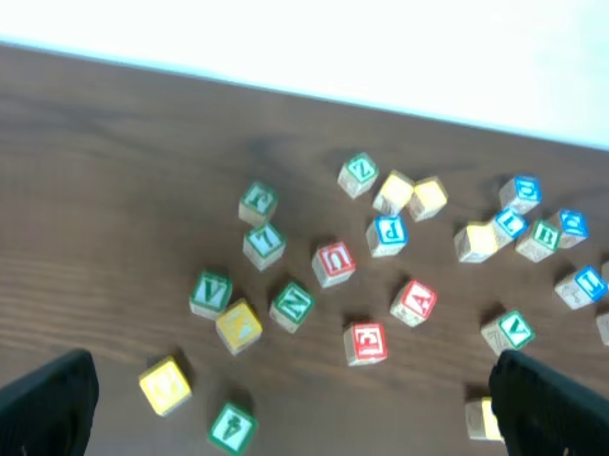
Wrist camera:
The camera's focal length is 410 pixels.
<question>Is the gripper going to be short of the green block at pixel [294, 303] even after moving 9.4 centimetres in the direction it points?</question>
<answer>yes</answer>
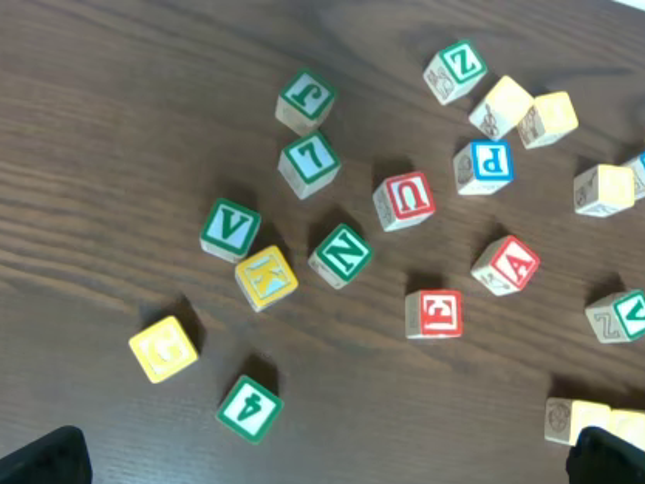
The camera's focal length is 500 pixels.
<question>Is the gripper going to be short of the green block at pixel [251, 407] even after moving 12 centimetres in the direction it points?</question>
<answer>yes</answer>
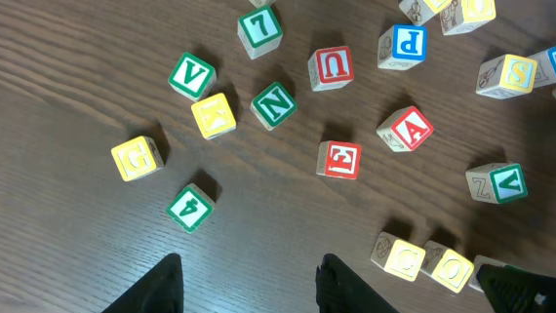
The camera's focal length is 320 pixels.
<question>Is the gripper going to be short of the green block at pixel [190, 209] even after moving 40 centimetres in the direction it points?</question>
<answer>no</answer>
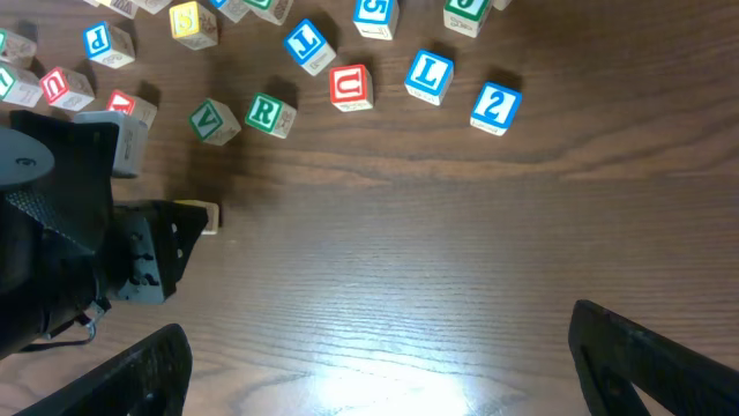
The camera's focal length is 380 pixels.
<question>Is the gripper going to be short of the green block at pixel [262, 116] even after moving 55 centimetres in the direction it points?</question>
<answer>no</answer>
